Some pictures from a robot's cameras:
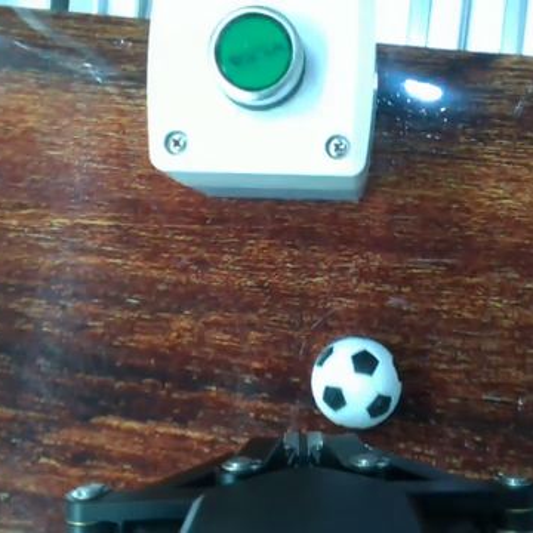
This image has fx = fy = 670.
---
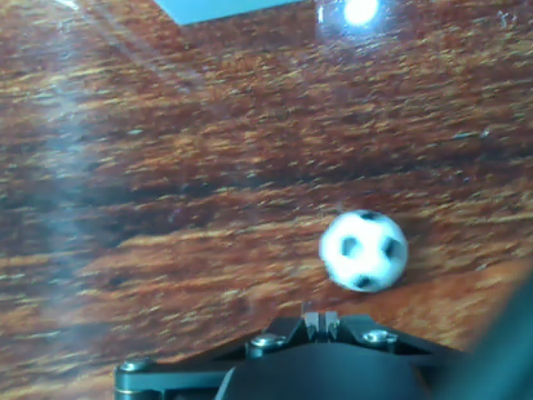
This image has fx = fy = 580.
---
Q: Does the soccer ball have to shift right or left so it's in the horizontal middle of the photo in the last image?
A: left
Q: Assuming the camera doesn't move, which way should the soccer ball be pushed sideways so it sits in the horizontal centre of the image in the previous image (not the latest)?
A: left
